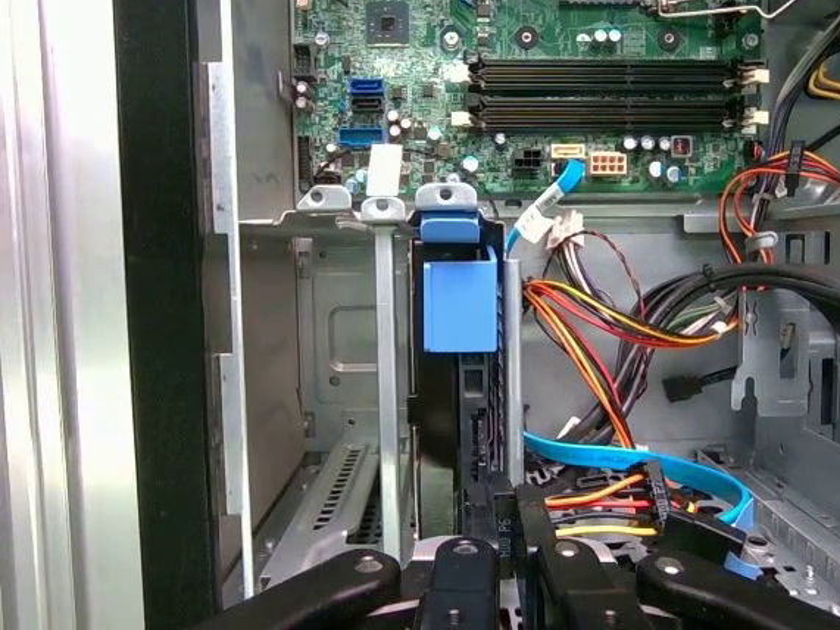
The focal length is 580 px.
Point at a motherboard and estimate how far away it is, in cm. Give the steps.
Position in the image: (508, 52)
Edges: (293, 60), (759, 60)
Apparent size = 759 − 293 = 466 px
Actual size ≈ 23.8 cm
Depth = focal length × actual size ÷ apparent size = 580 × 23.8 ÷ 466 = 29.6 cm
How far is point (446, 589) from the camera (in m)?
0.10
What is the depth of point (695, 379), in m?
0.33
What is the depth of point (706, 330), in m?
0.27
